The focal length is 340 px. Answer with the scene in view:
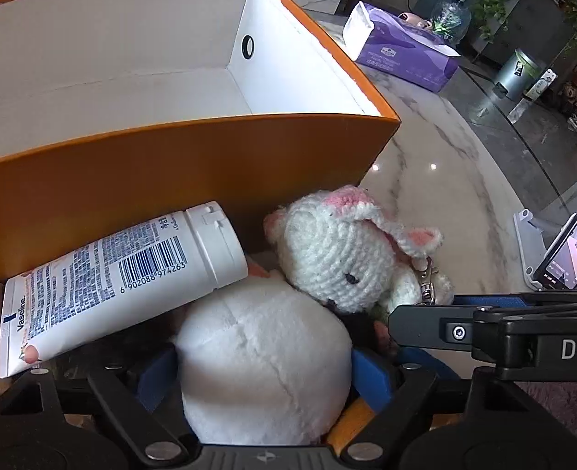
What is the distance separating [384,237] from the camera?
0.15m

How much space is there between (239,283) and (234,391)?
0.143 feet

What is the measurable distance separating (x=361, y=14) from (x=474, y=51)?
2497 millimetres

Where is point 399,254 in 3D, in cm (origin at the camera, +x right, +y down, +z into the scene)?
(5.3, 0.9, 15.9)

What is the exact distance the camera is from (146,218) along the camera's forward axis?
13.7 centimetres

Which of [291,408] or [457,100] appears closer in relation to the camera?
[291,408]

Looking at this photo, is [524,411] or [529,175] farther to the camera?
[529,175]

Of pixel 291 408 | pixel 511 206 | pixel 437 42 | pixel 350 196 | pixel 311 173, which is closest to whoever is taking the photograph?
pixel 291 408

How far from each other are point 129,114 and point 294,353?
23.9 cm

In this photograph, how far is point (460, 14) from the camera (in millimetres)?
1822

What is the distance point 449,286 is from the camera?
168 millimetres

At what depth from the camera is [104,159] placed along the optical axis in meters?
0.10

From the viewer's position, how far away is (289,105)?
0.24 meters

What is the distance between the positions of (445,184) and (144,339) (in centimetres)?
33.4

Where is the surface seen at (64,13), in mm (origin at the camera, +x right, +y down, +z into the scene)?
(-172, -184, 188)

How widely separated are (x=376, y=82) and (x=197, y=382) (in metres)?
0.43

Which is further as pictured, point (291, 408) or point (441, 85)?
point (441, 85)

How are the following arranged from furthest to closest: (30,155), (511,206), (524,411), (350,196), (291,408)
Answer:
1. (511,206)
2. (350,196)
3. (291,408)
4. (30,155)
5. (524,411)

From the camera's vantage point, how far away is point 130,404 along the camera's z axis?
69mm

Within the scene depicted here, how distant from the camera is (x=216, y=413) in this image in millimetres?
111

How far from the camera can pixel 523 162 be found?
61.94 inches

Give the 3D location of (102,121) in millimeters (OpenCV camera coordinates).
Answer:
(-150, -96, 241)

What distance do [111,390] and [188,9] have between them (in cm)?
29.6
